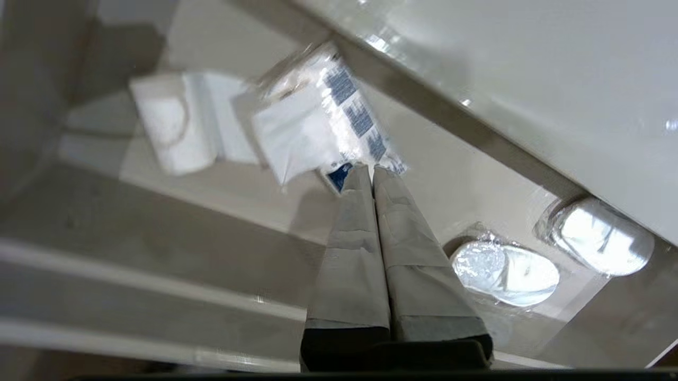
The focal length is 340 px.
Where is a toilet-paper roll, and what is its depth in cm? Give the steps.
Location: (166, 97)
Opposite edges: (158, 74), (192, 171)
Span in the image = √((192 - 158)² + (171 - 74)²) = 103 px
Actual span ≈ 11.1 cm
Distance = focal length × actual span / span in the image = 340 × 11.1 / 103 = 36.6 cm
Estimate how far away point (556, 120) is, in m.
0.366
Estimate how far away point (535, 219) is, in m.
0.625
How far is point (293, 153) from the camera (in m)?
0.396
